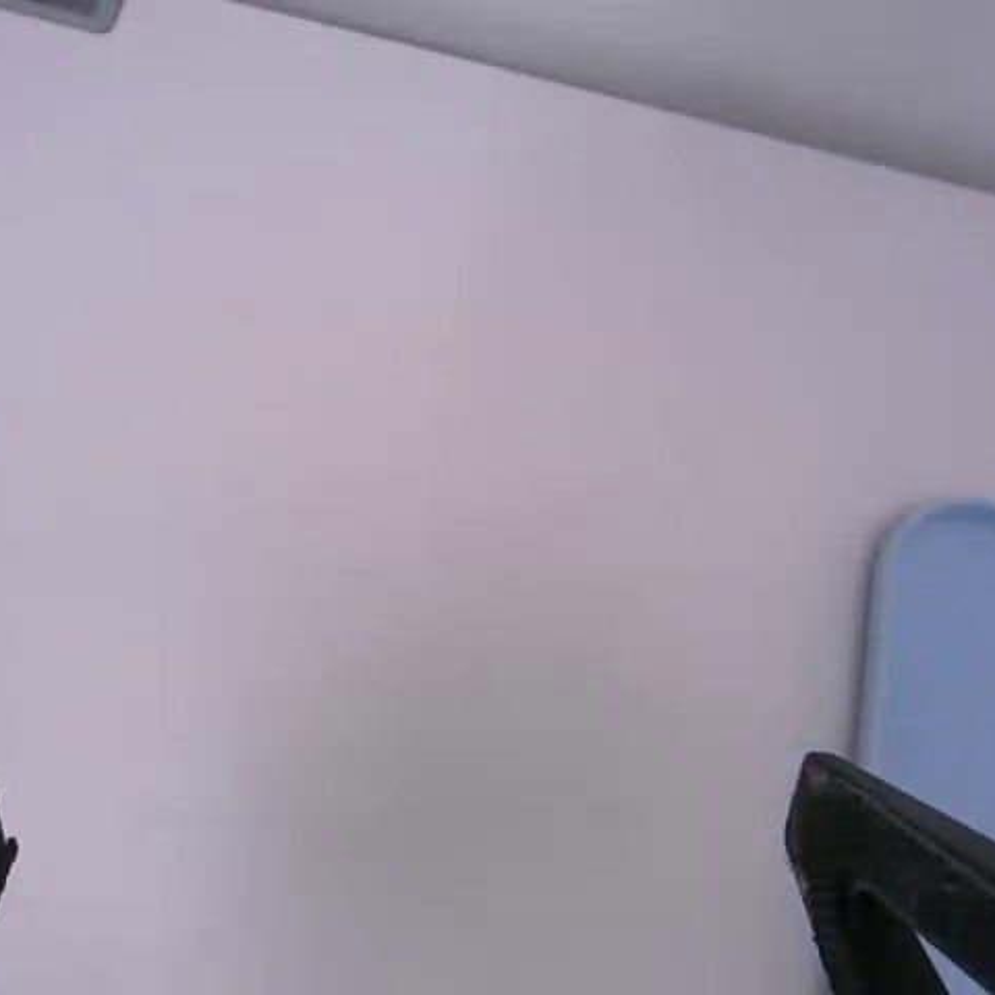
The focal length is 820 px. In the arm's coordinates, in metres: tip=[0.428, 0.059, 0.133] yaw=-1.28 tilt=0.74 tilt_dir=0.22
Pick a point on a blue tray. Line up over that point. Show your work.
Blue tray: at (956, 689)
Going straight down, the gripper lands at: (365, 770)
Offset right in the image ≈ 0.197 m
Offset up in the image ≈ 0.024 m
Image right, in the arm's axes = (cos(yaw), sin(yaw)) = (cos(-1.28), sin(-1.28)) = (0.287, -0.958)
Image up, in the arm's axes = (-sin(yaw), cos(yaw)) = (0.958, 0.287)
Move = offset right × image right + offset up × image up = 0.197 × (0.287, -0.958) + 0.024 × (0.958, 0.287) = (0.080, -0.182) m
Target = tip + move = (0.428, 0.059) + (0.080, -0.182) = (0.508, -0.123) m
Distance to move = √(0.080² + (-0.182)²) = 0.199 m
Lined up already (within 0.02 m)? 0.199 ≥ 0.02, so no
